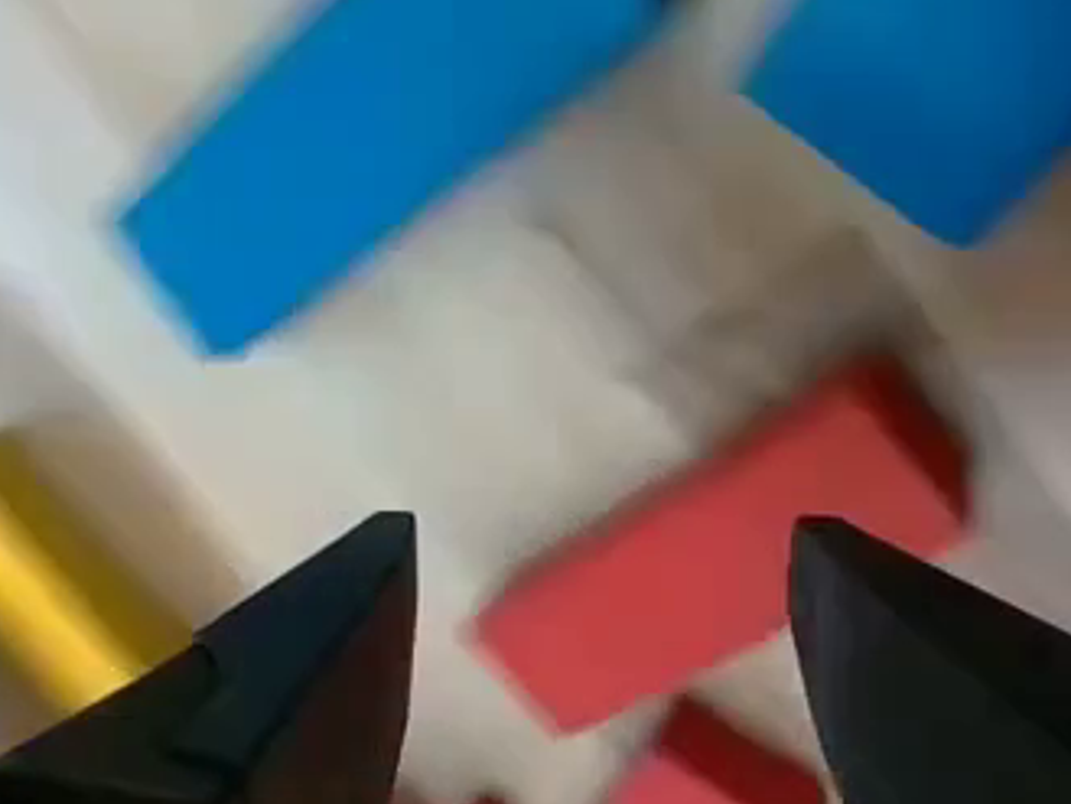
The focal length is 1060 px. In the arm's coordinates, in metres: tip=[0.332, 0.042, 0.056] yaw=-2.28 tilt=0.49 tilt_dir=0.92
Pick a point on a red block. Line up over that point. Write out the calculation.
Red block: at (724, 548)
Going straight down, the gripper lands at: (743, 407)
Gap right in the picture ≈ 0.002 m
Gap up in the picture ≈ -0.016 m
Picture right, in the arm's axes = (cos(yaw), sin(yaw)) = (cos(-2.28), sin(-2.28)) = (-0.651, -0.759)
Picture up, in the arm's axes = (-sin(yaw), cos(yaw)) = (0.759, -0.651)
Move = gap right × picture right + gap up × picture up = 0.002 × (-0.651, -0.759) + (-0.016) × (0.759, -0.651) = (-0.013, 0.009) m
Target = tip + move = (0.332, 0.042) + (-0.013, 0.009) = (0.319, 0.051) m
Length of the move = √((-0.013)² + 0.009²) = 0.016 m
Lined up already (within 0.02 m)? 0.016 < 0.02, so yes
